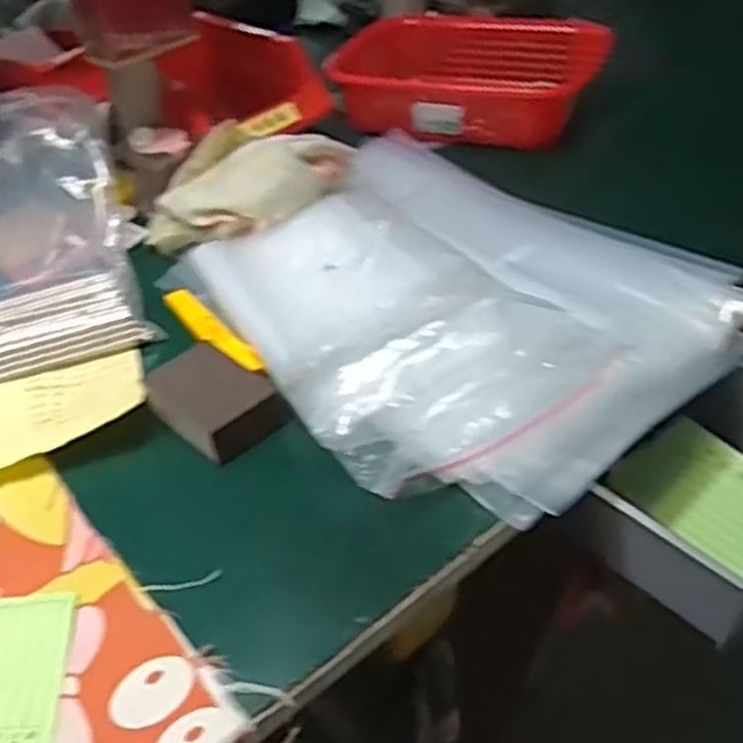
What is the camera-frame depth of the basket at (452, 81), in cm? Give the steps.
Opposite edges: (324, 65), (596, 75)
Actual size across the line of sight ≈ 23.5 cm
Size in the image = √((596 - 324)² + (75 - 65)²) = 272 px
Focal length ≈ 790 px
Depth = focal length · actual size / size in the image = 790 · 23.5 / 272 = 68.3 cm
